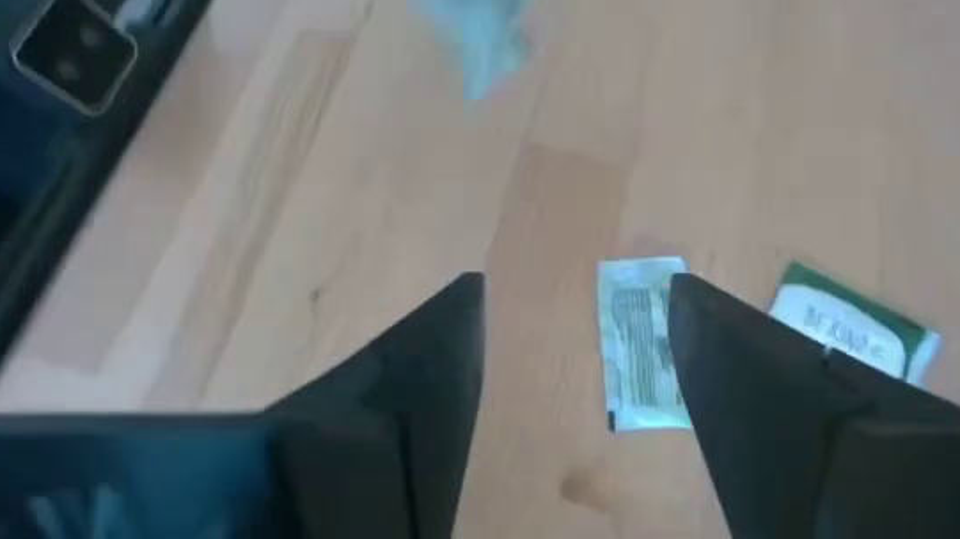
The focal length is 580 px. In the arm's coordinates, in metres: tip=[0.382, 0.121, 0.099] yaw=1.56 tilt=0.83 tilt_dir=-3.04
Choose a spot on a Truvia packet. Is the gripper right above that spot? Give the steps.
Truvia packet: pixel (639, 376)
Spot straight below the gripper: (585, 402)
Offset right in the picture ≈ 0.019 m
Offset up in the picture ≈ 0.009 m
Picture right, in the arm's axes = (cos(yaw), sin(yaw)) = (cos(1.56), sin(1.56)) = (0.011, 1.000)
Picture up, in the arm's axes = (-sin(yaw), cos(yaw)) = (-1.000, 0.011)
Move = offset right × picture right + offset up × picture up = 0.019 × (0.011, 1.000) + 0.009 × (-1.000, 0.011) = (-0.009, 0.019) m
New position = tip + move = (0.382, 0.121) + (-0.009, 0.019) = (0.373, 0.140) m
Distance to move = √((-0.009)² + 0.019²) = 0.021 m
Lined up (within 0.02 m)? 0.021 ≥ 0.02, so no
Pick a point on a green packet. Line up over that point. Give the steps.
Green packet: pixel (841, 318)
Spot straight below the gripper: (585, 402)
Offset right in the picture ≈ 0.091 m
Offset up in the picture ≈ 0.027 m
Picture right, in the arm's axes = (cos(yaw), sin(yaw)) = (cos(1.56), sin(1.56)) = (0.011, 1.000)
Picture up, in the arm's axes = (-sin(yaw), cos(yaw)) = (-1.000, 0.011)
Move = offset right × picture right + offset up × picture up = 0.091 × (0.011, 1.000) + 0.027 × (-1.000, 0.011) = (-0.026, 0.091) m
New position = tip + move = (0.382, 0.121) + (-0.026, 0.091) = (0.356, 0.212) m
Distance to move = √((-0.026)² + 0.091²) = 0.095 m
Lined up before the move (within 0.02 m)? 0.095 ≥ 0.02, so no
